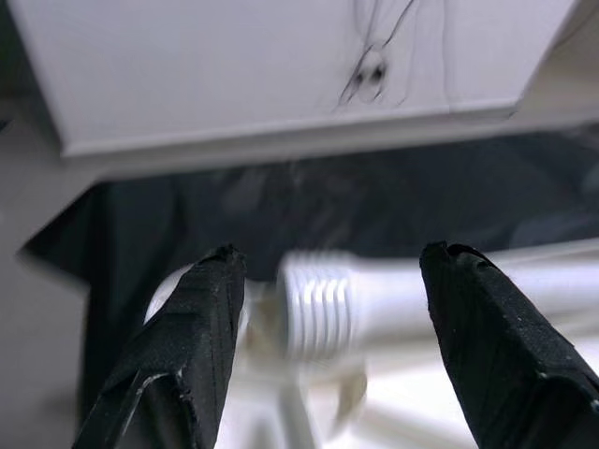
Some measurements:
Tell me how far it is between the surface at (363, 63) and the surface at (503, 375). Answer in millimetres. 1075 mm
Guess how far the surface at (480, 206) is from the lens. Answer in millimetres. 347 mm
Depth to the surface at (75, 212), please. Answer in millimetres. 298 mm
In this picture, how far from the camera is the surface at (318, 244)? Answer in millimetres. 296 mm
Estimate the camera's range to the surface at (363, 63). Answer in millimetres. 1031 mm
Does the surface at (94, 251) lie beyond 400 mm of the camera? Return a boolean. false
